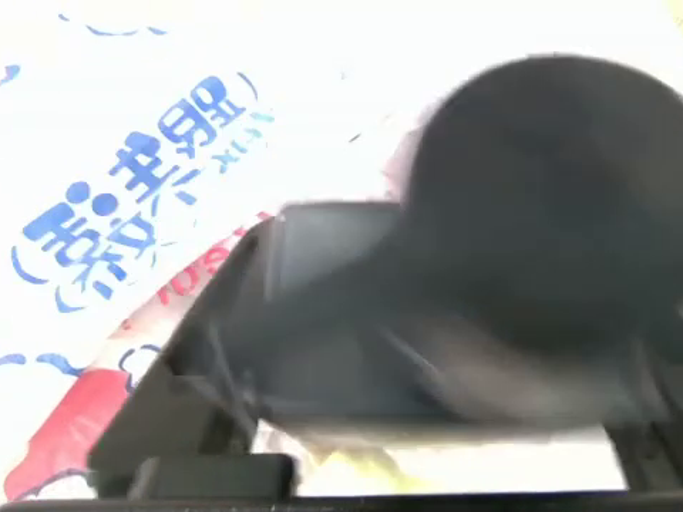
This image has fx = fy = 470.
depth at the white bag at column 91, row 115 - 168 mm
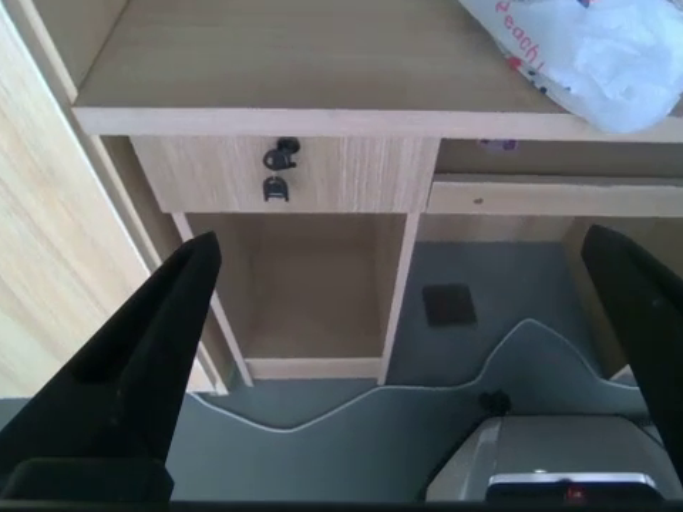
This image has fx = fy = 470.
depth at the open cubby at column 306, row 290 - 937 mm
